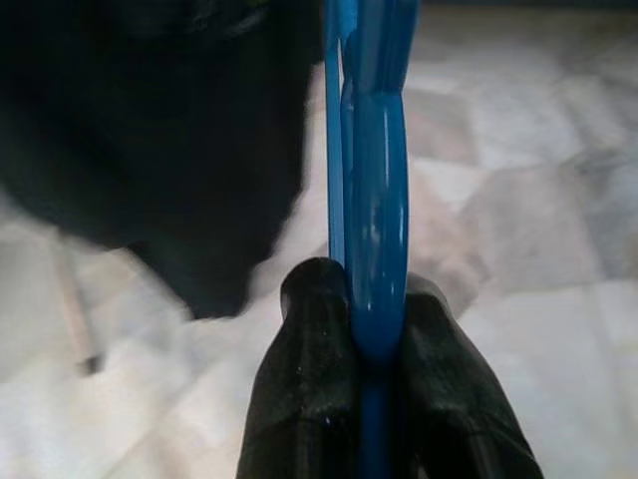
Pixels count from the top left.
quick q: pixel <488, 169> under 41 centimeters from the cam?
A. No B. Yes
A. No
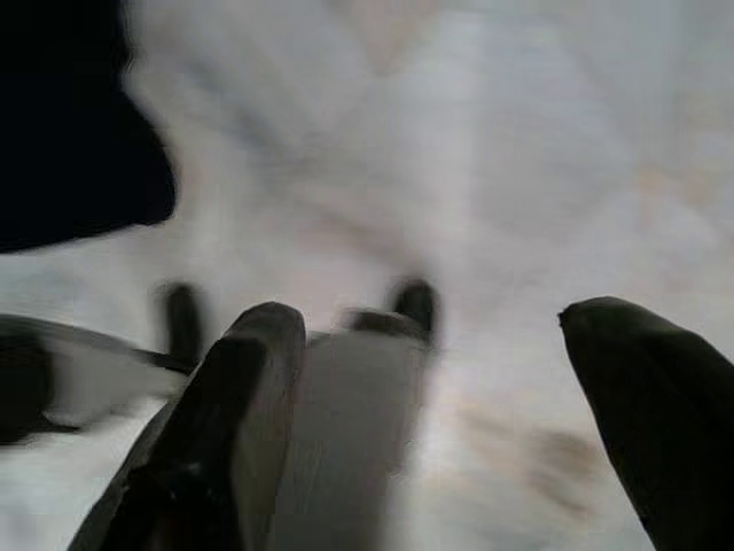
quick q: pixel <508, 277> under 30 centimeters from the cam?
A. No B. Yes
A. No
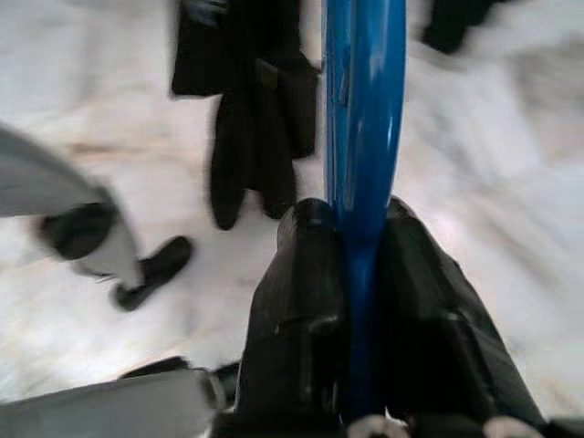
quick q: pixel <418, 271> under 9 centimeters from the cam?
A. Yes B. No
A. Yes
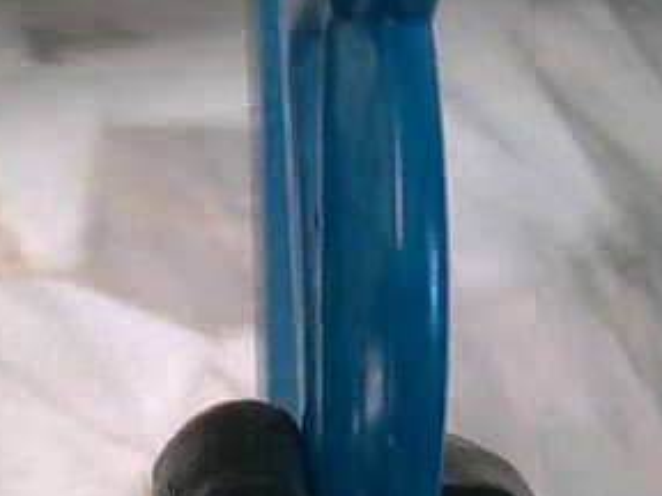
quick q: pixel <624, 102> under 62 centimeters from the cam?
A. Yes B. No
B. No
